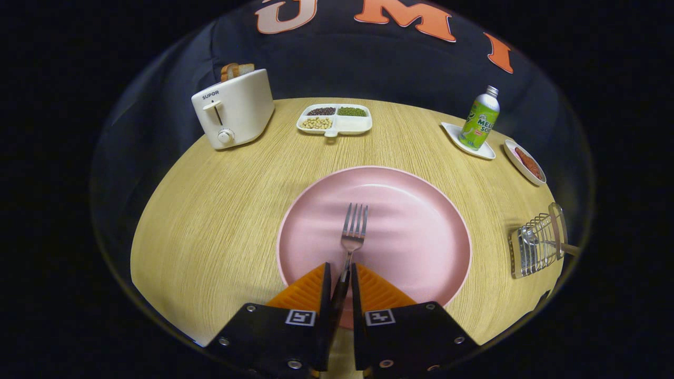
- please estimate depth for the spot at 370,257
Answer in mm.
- Roughly 164mm from the viewpoint.
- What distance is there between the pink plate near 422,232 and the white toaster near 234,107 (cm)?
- Approximately 35.5cm.
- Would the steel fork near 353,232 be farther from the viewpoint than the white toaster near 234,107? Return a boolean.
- false
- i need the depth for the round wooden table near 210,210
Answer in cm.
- About 19.6cm.
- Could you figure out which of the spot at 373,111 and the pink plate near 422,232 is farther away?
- It's the spot at 373,111.
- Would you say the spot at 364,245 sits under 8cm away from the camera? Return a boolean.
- false
